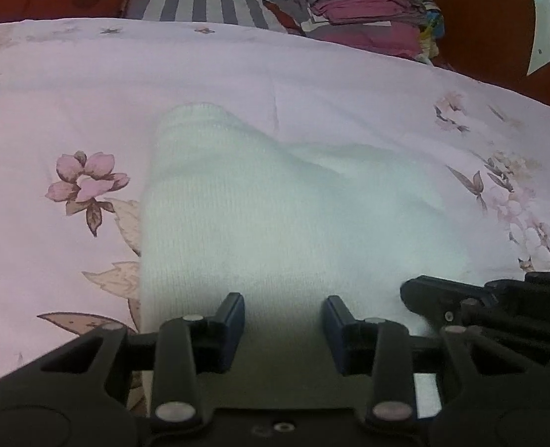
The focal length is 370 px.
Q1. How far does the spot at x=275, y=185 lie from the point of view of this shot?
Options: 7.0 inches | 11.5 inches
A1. 7.0 inches

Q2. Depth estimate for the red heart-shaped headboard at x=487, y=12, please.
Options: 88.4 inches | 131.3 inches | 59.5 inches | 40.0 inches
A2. 40.0 inches

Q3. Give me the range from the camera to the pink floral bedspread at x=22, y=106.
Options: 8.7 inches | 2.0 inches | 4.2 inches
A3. 8.7 inches

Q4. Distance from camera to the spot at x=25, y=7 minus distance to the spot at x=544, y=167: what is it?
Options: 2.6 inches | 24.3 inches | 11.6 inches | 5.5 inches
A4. 11.6 inches

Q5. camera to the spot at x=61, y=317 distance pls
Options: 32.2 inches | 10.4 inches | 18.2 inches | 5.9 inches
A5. 5.9 inches

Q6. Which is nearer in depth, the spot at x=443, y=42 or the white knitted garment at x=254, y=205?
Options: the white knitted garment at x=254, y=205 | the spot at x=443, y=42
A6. the white knitted garment at x=254, y=205

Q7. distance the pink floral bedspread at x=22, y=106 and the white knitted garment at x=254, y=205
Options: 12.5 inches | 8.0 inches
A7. 8.0 inches

